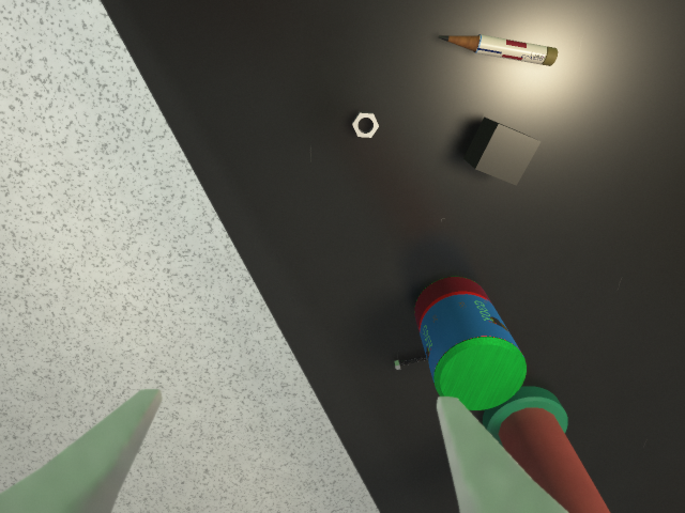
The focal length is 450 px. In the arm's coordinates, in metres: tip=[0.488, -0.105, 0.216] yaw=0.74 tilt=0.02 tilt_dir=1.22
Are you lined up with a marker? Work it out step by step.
Marker: at (505, 48)
Where the gripper would land: (325, 162)
Offset right in the picture ~ 0.138 m
Offset up in the picture ~ 0.093 m
Picture right, in the arm's axes = (cos(yaw), sin(yaw)) = (cos(0.74), sin(0.74)) = (0.738, 0.674)
Picture up, in the arm's axes = (-sin(yaw), cos(yaw)) = (-0.674, 0.738)
Move = offset right * picture right + offset up * picture up = 0.138 * (0.738, 0.674) + 0.093 * (-0.674, 0.738) = (0.039, 0.162) m
Target = tip + move = (0.488, -0.105) + (0.039, 0.162) = (0.527, 0.057) m
Length of the move = sqrt(0.039**2 + 0.162**2) = 0.167 m
Lined up (within 0.02 m)? 0.167 >= 0.02, so no
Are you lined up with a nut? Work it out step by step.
Nut: at (370, 130)
Where the gripper would land: (325, 162)
Offset right in the picture ~ 0.038 m
Offset up in the picture ~ 0.029 m
Picture right, in the arm's axes = (cos(yaw), sin(yaw)) = (cos(0.74), sin(0.74)) = (0.738, 0.674)
Picture up, in the arm's axes = (-sin(yaw), cos(yaw)) = (-0.674, 0.738)
Move = offset right * picture right + offset up * picture up = 0.038 * (0.738, 0.674) + 0.029 * (-0.674, 0.738) = (0.008, 0.047) m
Target = tip + move = (0.488, -0.105) + (0.008, 0.047) = (0.496, -0.058) m
Length of the move = sqrt(0.008**2 + 0.047**2) = 0.048 m
Lined up (within 0.02 m)? 0.048 >= 0.02, so no
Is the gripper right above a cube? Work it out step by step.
Cube: at (501, 151)
Where the gripper would land: (325, 162)
Offset right in the picture ~ 0.139 m
Offset up in the picture ~ 0.020 m
Picture right, in the arm's axes = (cos(yaw), sin(yaw)) = (cos(0.74), sin(0.74)) = (0.738, 0.674)
Picture up, in the arm's axes = (-sin(yaw), cos(yaw)) = (-0.674, 0.738)
Move = offset right * picture right + offset up * picture up = 0.139 * (0.738, 0.674) + 0.020 * (-0.674, 0.738) = (0.089, 0.108) m
Target = tip + move = (0.488, -0.105) + (0.089, 0.108) = (0.577, 0.003) m
Length of the move = sqrt(0.089**2 + 0.108**2) = 0.140 m
Lined up (within 0.02 m)? 0.140 >= 0.02, so no
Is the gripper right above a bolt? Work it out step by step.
Bolt: at (408, 361)
Where the gripper would land: (325, 162)
Offset right in the picture ~ 0.090 m
Offset up in the picture ~ -0.210 m
Picture right, in the arm's axes = (cos(yaw), sin(yaw)) = (cos(0.74), sin(0.74)) = (0.738, 0.674)
Picture up, in the arm's axes = (-sin(yaw), cos(yaw)) = (-0.674, 0.738)
Move = offset right * picture right + offset up * picture up = 0.090 * (0.738, 0.674) + (-0.210) * (-0.674, 0.738) = (0.208, -0.094) m
Target = tip + move = (0.488, -0.105) + (0.208, -0.094) = (0.696, -0.199) m
Length of the move = sqrt(0.208**2 + (-0.094)**2) = 0.228 m
Lined up (within 0.02 m)? 0.228 >= 0.02, so no
